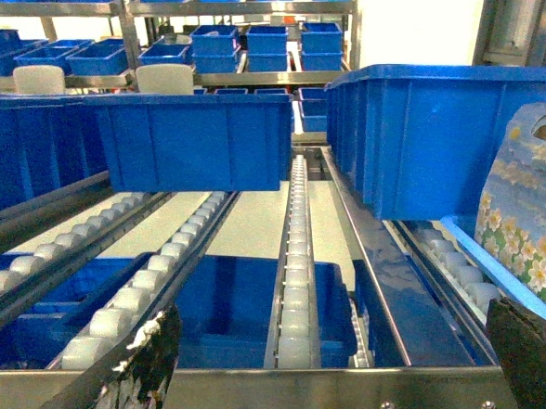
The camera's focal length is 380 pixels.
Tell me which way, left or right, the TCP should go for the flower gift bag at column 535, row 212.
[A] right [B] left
A
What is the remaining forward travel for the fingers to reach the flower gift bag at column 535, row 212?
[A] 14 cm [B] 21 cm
B
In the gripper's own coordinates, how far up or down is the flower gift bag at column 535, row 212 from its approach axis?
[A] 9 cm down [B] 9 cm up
A
